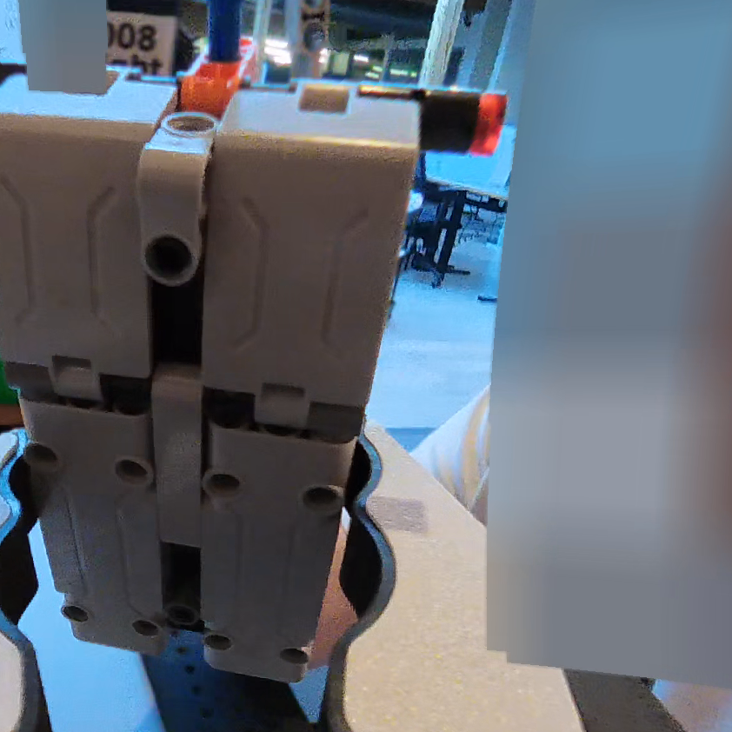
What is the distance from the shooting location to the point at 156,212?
0.086 metres

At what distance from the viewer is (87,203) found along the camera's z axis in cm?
9.0

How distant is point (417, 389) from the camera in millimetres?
3558

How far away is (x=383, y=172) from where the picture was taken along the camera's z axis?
0.298 feet

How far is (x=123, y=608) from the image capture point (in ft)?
0.423

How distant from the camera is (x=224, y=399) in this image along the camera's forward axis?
0.349 ft
